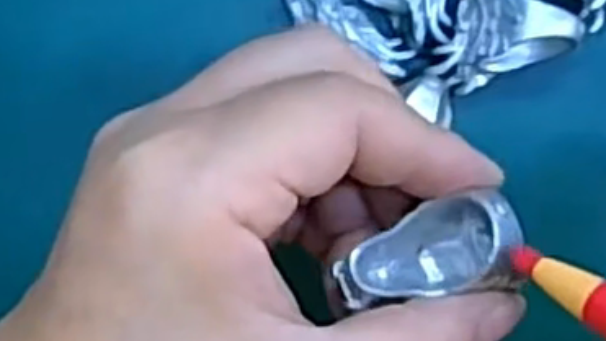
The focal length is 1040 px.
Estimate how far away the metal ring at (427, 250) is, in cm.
21.3
